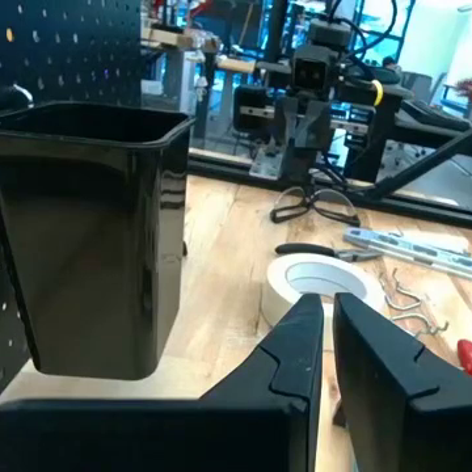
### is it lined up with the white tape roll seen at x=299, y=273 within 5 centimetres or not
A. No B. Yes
A

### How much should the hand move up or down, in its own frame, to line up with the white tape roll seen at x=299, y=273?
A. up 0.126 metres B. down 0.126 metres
B

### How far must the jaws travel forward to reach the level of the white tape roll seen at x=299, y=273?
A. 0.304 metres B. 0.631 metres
A

